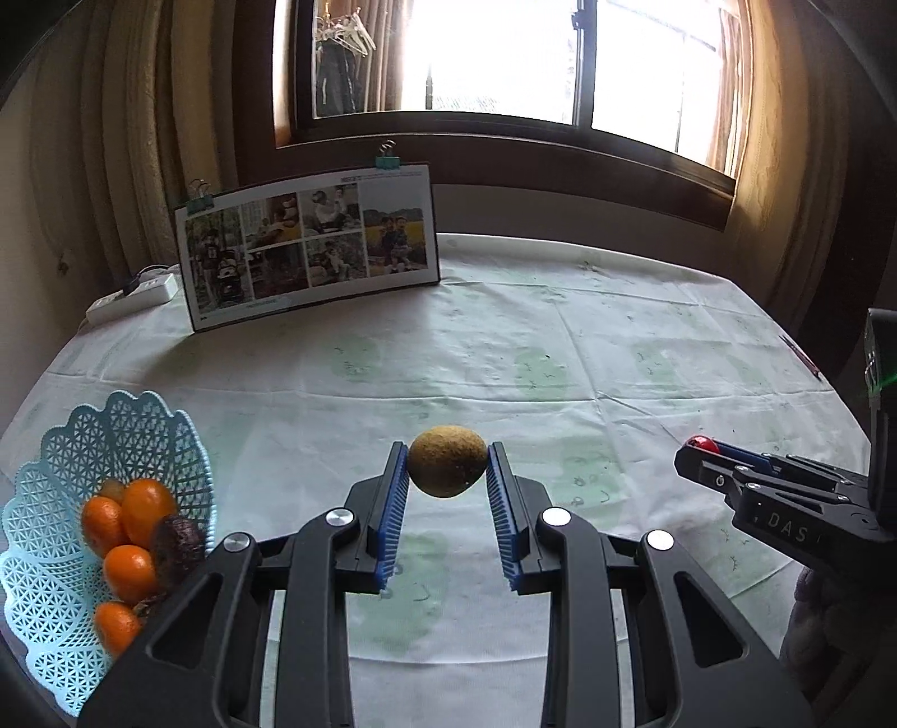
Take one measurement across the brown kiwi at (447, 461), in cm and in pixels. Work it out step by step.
True size ≈ 2.6 cm
Edge pixels: (447, 425), (447, 498)
Size in pixels = 498 - 425 = 73 px
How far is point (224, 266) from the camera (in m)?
0.305
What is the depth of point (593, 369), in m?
0.283
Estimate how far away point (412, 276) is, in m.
0.386
